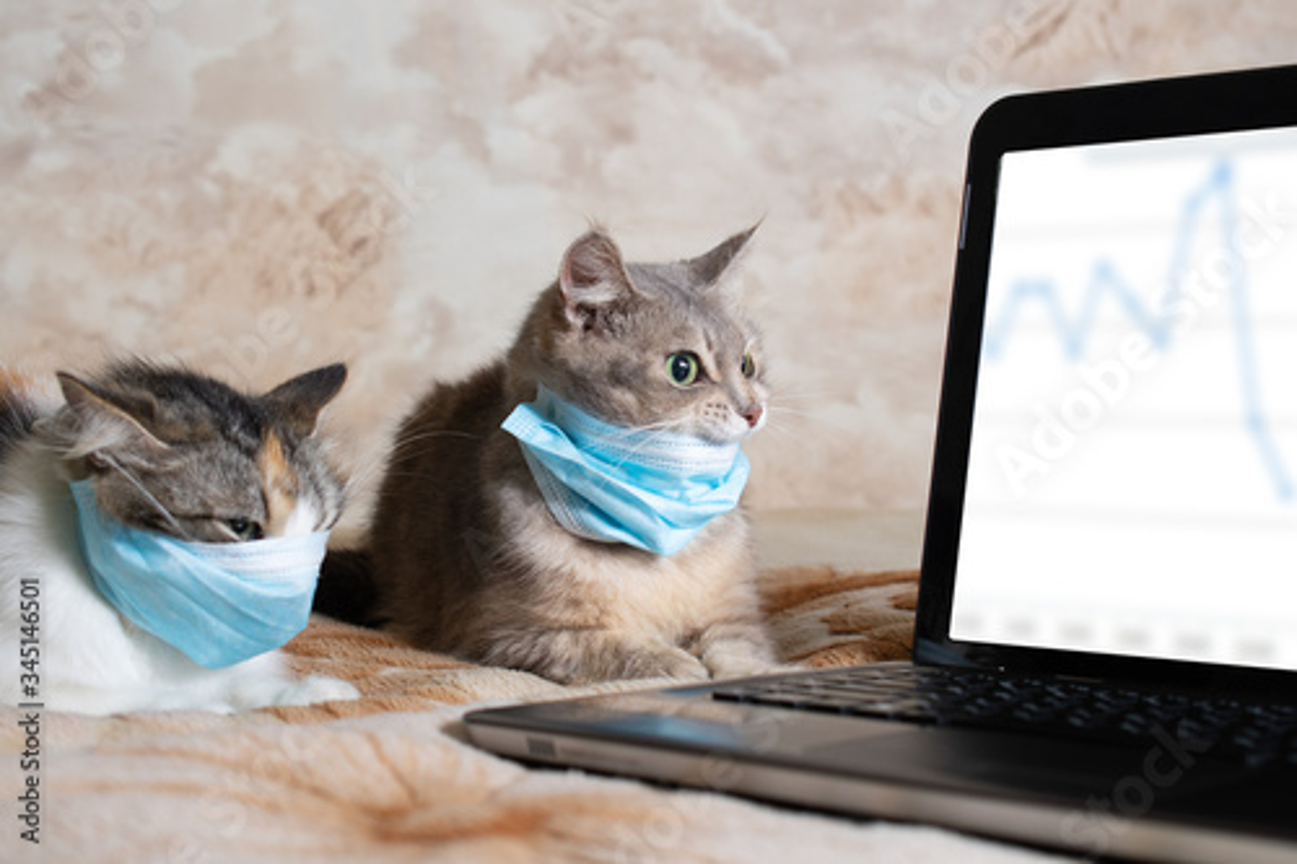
distance from camera to the gray cat seen at <546, 538>? Roughly is fine.
Answer: The camera is 110 centimeters from the gray cat seen at <546, 538>.
quick q: point <364, 592> farther from cam than the blue surgical mask seen at <201, 585>?
Answer: Yes
In terms of distance to the camera, which is greater: point <120, 616> or point <525, 582>?
Answer: Point <525, 582>.
How far apart are the blue surgical mask seen at <201, 585> and point <141, 470> in real space, point to point? Roughly is fine.
Answer: They're about 6 centimeters apart.
Straight-line distance, the gray cat seen at <546, 538> to point <120, 616>? Roughly is fine.
Answer: 25 centimeters or so.
Need depth of point <141, 470> from the camera. Roughly is fine.
Answer: Its depth is about 92 centimeters.
